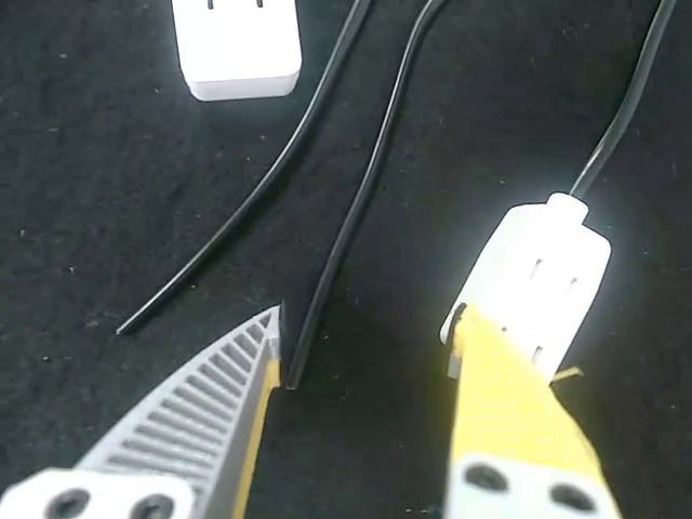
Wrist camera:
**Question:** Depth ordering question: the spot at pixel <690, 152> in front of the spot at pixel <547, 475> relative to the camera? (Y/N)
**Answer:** N

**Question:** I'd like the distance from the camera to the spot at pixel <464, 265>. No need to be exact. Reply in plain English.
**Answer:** Somewhere near 16cm.

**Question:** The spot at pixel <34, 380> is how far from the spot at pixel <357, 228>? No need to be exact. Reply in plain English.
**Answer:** Looks like 10cm.

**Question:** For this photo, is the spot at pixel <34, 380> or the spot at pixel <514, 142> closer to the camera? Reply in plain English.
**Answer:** The closer one is the spot at pixel <34, 380>.

